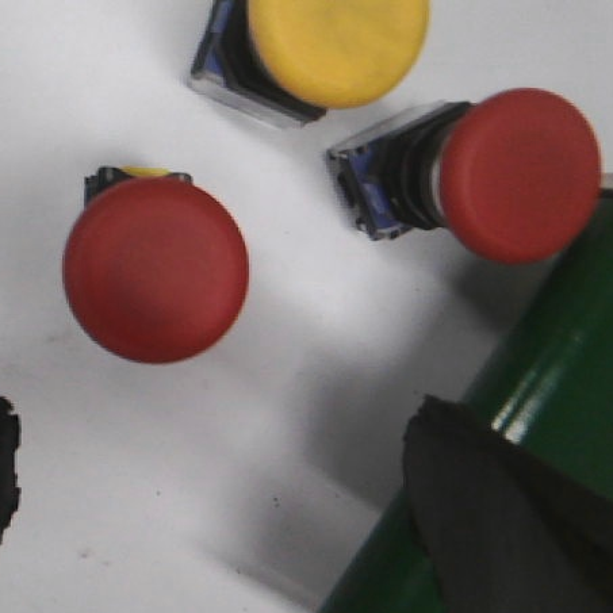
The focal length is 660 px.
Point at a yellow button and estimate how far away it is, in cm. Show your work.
Location: (338, 53)
Edge pixels: (259, 54), (417, 54)
Apparent size = 417 − 259 = 158 px
Actual size ≈ 3.4 cm
Depth = focal length × actual size ÷ apparent size = 660 × 3.4 ÷ 158 = 14.2 cm
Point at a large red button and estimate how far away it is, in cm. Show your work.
Location: (154, 260)
Edge pixels: (62, 270), (248, 270)
Apparent size = 248 − 62 = 186 px
Actual size ≈ 3.8 cm
Depth = focal length × actual size ÷ apparent size = 660 × 3.8 ÷ 186 = 13.5 cm
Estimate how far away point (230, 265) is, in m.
0.138
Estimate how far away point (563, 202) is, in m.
0.151
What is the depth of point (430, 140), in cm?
17.0
